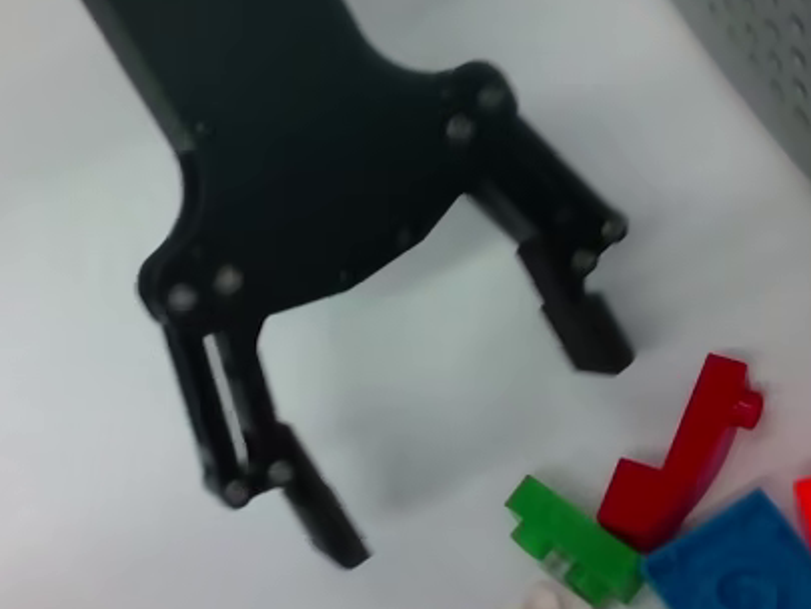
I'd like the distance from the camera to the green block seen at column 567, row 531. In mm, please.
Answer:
About 275 mm from the camera.
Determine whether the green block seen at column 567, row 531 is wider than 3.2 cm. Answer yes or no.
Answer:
no
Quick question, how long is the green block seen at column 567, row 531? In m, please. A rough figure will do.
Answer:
I'd put the green block seen at column 567, row 531 at 0.03 m.
